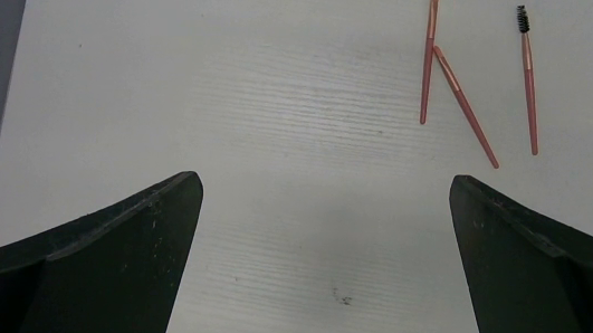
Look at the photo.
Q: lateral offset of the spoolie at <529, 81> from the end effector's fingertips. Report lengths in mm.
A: 152 millimetres right
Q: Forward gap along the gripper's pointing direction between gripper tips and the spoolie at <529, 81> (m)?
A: 0.165 metres
